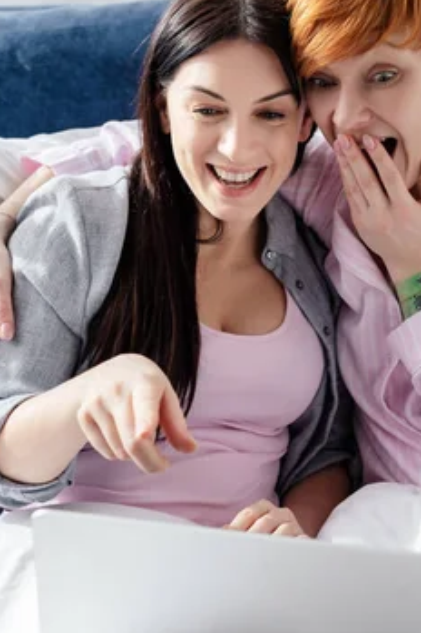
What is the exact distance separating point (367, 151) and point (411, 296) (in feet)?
0.52

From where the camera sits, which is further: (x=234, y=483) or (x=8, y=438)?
(x=234, y=483)

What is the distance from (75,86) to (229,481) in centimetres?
61

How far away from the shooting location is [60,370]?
1.09m

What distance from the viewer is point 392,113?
3.53 ft

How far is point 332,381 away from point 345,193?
0.22m

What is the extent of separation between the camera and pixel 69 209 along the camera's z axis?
3.71ft

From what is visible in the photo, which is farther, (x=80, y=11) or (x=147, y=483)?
(x=80, y=11)

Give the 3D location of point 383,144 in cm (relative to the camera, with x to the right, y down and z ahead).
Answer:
(18, -18, 114)

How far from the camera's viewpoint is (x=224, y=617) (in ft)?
2.60

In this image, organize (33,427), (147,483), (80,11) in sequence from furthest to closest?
(80,11) > (147,483) > (33,427)

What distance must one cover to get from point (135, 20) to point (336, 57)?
55 centimetres

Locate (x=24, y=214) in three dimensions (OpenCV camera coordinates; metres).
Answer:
(-0.20, -0.11, 1.19)

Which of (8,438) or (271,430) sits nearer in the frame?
(8,438)

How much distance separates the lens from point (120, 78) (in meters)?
1.49

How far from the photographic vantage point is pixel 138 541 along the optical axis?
0.73m

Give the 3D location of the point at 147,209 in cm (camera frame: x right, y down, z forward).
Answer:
(-7, -11, 115)

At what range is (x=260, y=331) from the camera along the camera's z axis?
3.92 feet

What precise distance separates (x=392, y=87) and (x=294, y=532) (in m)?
0.44

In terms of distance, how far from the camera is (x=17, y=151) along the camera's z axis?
4.42 ft

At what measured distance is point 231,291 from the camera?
3.98 feet

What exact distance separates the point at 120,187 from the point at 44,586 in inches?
19.8

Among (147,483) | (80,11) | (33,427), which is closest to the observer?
(33,427)
